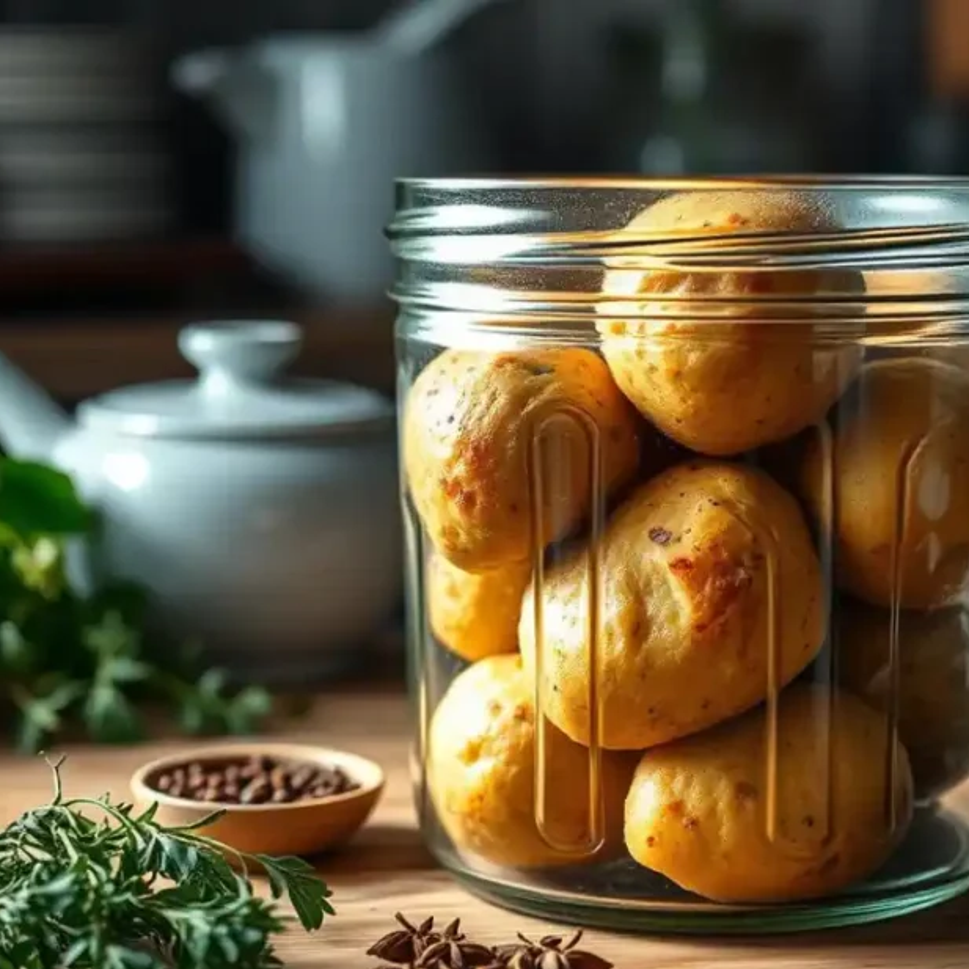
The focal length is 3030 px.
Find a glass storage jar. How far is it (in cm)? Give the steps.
Location: (713, 539)
Edges: (694, 925), (732, 186)
Size in pixels = √((732 − 694)² + (925 − 186)²) = 740 px
Real size ≈ 18.0 cm
Depth = focal length × real size ÷ size in pixels = 3030 × 18.0 ÷ 740 = 73.7 cm
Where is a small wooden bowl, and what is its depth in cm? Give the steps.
Location: (270, 819)
Edges: (129, 790), (374, 803)
Size in pixels = √((374 − 129)² + (803 − 790)²) = 245 px
Real size ≈ 6.4 cm
Depth = focal length × real size ÷ size in pixels = 3030 × 6.4 ÷ 245 = 79.2 cm
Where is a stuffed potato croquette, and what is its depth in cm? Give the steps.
Location: (677, 606)
Edges: (542, 713), (800, 514)
Size in pixels = √((800 − 542)² + (713 − 514)²) = 326 px
Real size ≈ 7.7 cm
Depth = focal length × real size ÷ size in pixels = 3030 × 7.7 ÷ 326 = 71.6 cm
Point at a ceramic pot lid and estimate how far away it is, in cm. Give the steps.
Location: (239, 391)
Edges: (80, 407), (380, 398)
Size in pixels = √((380 − 80)² + (407 − 398)²) = 300 px
Real size ≈ 9.8 cm
Depth = focal length × real size ÷ size in pixels = 3030 × 9.8 ÷ 300 = 99.0 cm
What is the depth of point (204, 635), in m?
0.993
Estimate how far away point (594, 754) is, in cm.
73.3
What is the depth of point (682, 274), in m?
0.720
